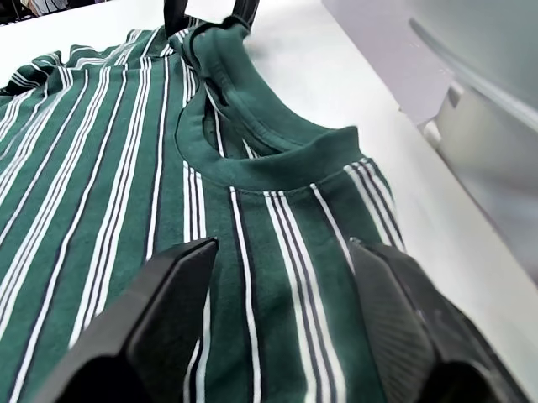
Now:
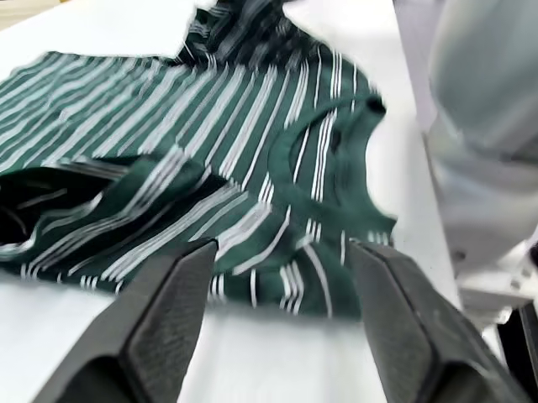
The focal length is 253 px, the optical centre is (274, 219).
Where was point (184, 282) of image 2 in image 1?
on the gripper
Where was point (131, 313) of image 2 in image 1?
on the gripper
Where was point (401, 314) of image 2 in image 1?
on the gripper
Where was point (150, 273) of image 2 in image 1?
on the gripper
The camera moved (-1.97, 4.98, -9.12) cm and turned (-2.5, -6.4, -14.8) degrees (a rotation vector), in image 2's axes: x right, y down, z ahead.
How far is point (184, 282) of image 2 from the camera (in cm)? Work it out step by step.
Same point in image 1: it moves with the camera, so can't triangulate
Depth: about 7.1 cm
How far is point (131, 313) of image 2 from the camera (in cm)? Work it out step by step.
Same point in image 1: it moves with the camera, so can't triangulate
Depth: about 5.7 cm
